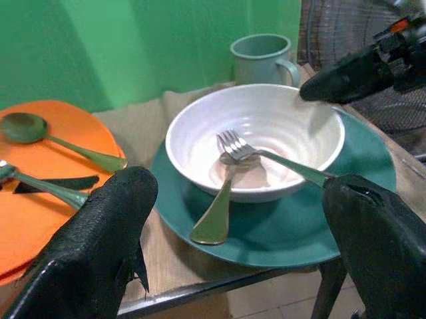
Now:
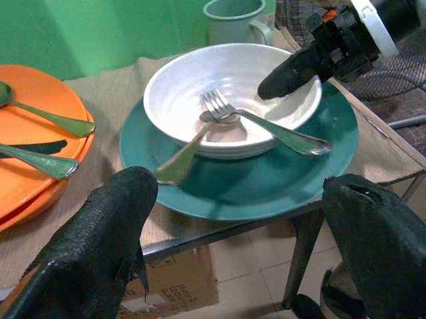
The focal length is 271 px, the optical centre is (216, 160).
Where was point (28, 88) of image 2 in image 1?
[62, 123]
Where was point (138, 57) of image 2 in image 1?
[164, 91]
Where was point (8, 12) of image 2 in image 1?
[49, 52]
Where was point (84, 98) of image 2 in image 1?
[114, 132]
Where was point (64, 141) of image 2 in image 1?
[96, 176]
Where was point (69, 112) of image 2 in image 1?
[101, 148]
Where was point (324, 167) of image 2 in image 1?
hidden
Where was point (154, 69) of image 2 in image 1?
[178, 105]
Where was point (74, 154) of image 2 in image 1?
hidden
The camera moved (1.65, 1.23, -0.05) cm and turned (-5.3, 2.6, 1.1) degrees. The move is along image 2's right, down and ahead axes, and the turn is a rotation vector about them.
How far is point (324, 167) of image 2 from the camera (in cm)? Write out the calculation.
In image 1: hidden, so can't triangulate
Depth by eye ~ 22.8 cm
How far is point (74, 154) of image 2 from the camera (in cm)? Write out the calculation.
In image 1: hidden, so can't triangulate
Depth by eye ~ 22.6 cm
